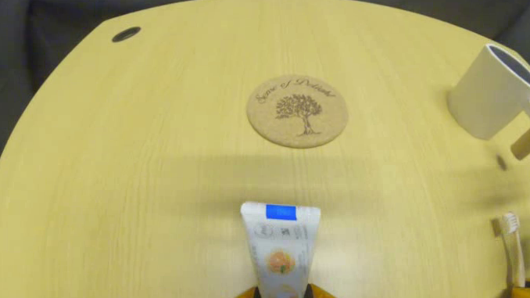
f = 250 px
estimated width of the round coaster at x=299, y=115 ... 9 cm
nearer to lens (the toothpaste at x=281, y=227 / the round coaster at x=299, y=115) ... the toothpaste
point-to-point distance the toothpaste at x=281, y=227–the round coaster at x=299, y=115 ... 14 cm
